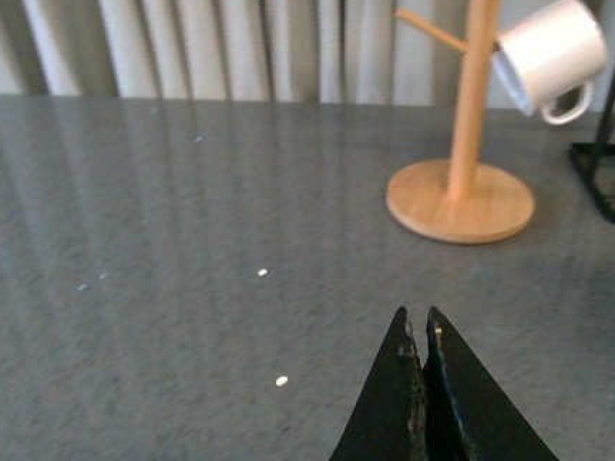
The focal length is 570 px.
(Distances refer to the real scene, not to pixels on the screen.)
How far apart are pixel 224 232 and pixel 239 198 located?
0.054m

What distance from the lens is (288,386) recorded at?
1.105ft

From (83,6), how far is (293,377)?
0.553m

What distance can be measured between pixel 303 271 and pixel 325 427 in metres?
0.138

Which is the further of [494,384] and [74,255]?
[74,255]

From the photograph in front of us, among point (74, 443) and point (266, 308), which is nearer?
point (74, 443)

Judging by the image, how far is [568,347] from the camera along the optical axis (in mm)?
353

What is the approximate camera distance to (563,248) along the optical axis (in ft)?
1.452

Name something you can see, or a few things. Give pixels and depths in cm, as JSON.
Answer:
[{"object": "small white cup", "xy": [551, 57], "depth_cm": 39.3}]

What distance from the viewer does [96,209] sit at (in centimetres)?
50.5

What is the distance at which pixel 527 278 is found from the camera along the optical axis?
1.353 feet

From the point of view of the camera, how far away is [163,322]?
385 mm

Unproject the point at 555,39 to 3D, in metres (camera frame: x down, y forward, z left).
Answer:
(-0.139, 0.392, -0.181)

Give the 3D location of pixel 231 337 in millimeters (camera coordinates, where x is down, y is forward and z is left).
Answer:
(68, 370, 48)

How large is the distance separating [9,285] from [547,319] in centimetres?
37.5

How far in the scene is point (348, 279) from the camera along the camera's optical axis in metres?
0.417

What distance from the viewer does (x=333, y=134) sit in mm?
634

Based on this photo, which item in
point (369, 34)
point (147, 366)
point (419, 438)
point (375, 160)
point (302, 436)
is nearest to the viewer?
point (419, 438)
